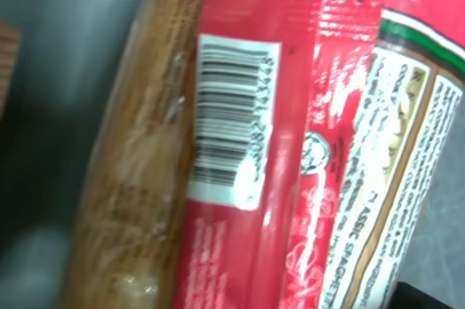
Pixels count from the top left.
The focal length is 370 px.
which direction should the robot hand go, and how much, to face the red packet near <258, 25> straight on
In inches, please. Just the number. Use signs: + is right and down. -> (+1, -3)
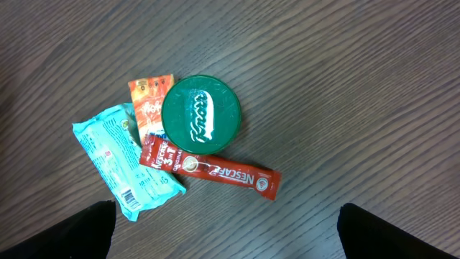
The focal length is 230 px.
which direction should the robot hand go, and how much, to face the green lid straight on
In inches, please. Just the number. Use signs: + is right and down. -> (-1, +0)
